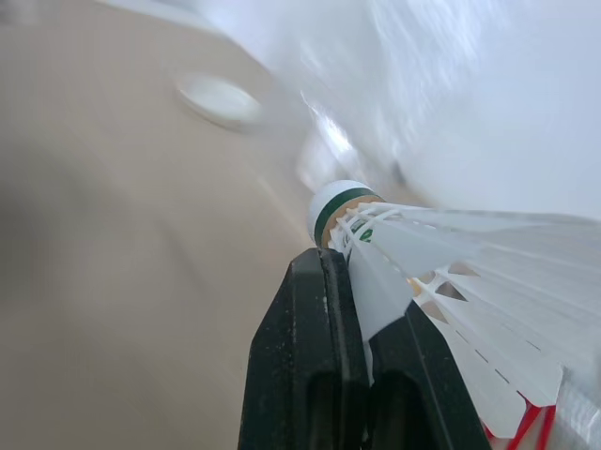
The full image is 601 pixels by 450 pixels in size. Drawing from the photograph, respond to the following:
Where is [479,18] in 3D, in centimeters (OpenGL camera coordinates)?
(14.4, 16.9, -29.6)

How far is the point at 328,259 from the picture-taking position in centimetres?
7.8

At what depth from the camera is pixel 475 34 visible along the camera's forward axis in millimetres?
305

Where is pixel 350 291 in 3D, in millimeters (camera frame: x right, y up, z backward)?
(9, -13, -71)

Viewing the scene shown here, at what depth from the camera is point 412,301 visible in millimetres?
70

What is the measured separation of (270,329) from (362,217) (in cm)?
4.4

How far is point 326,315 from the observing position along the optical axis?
0.063 m

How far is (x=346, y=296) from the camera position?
0.069 meters

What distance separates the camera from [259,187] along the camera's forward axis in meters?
0.404

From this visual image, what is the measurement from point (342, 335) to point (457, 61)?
0.327 metres

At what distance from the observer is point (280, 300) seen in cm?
7.0

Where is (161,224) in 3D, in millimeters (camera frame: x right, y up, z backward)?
(-110, 0, -287)

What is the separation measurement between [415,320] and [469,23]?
1.055ft

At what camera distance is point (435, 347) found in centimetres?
6.1

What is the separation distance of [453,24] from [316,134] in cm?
16.1

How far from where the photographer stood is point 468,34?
303 mm
